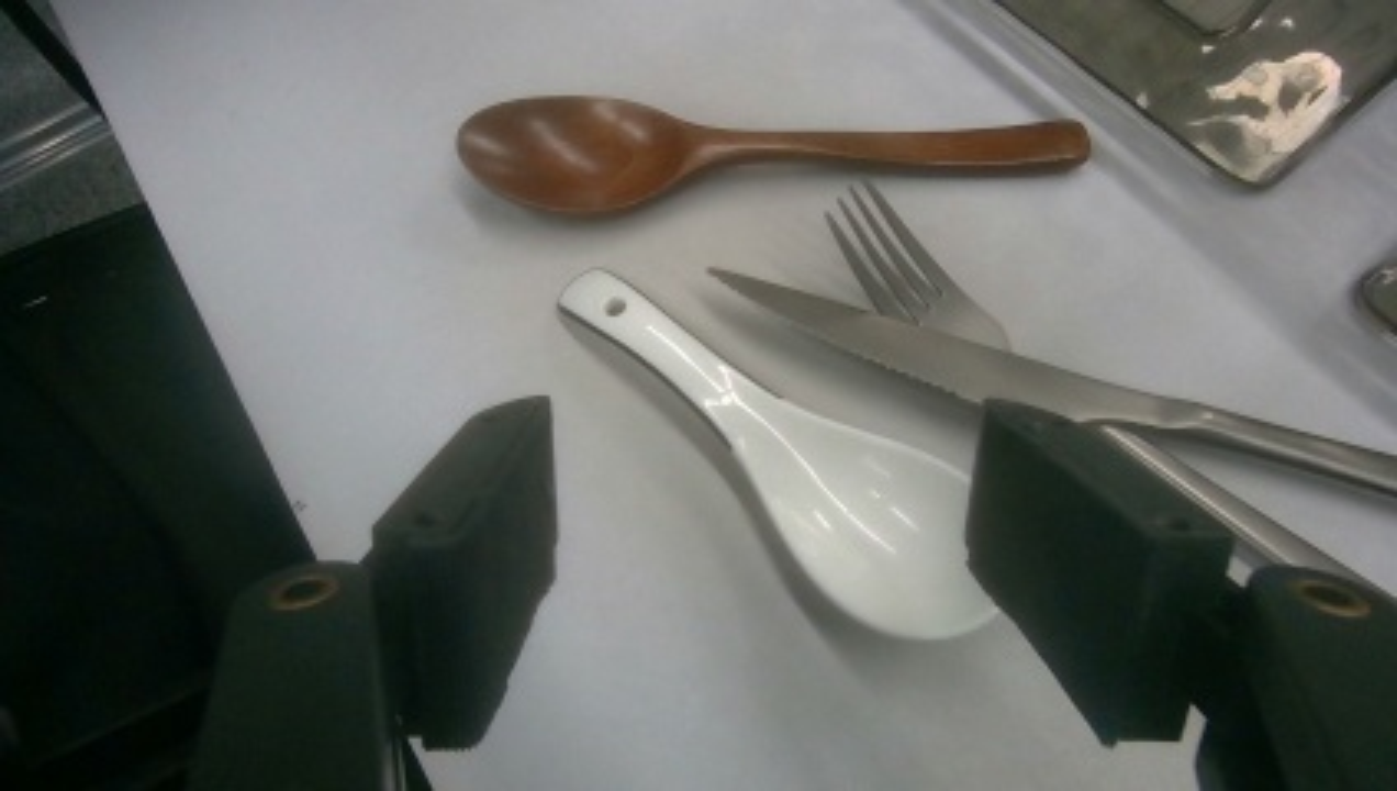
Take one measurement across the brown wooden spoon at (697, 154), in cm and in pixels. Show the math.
Real size ≈ 18.1 cm
Edge pixels: (459, 154), (1088, 154)
Size in pixels = 1088 - 459 = 629 px
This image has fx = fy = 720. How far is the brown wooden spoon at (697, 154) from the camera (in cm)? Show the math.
Depth = focal length * real size / size in pixels = 720 * 18.1 / 629 = 20.7 cm
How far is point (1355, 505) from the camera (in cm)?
17.4
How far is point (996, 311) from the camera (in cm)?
19.8
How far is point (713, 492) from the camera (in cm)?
18.1
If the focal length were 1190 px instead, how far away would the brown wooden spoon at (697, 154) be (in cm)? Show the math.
Depth = focal length * real size / size in pixels = 1190 * 18.1 / 629 = 34.2 cm
